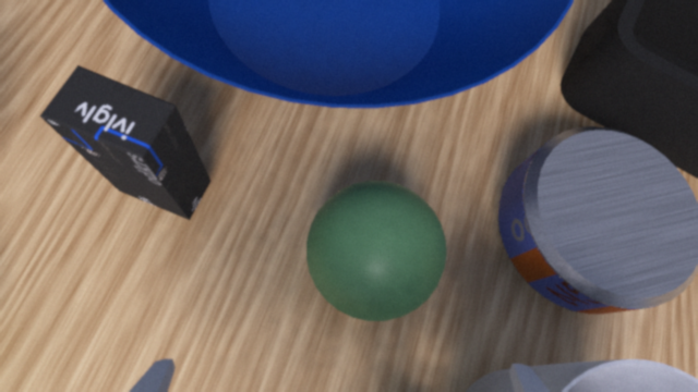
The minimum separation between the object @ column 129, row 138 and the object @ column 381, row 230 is 5.4 cm.
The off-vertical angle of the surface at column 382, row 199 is 62 deg.
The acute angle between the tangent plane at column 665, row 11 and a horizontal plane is 90 deg.
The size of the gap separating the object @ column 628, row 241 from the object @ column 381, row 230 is 3.9 cm.
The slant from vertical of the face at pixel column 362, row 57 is 90 deg.
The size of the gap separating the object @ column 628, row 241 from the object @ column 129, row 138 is 14.0 cm.
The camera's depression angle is 69 deg.
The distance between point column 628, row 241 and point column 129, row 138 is 19.9 cm.
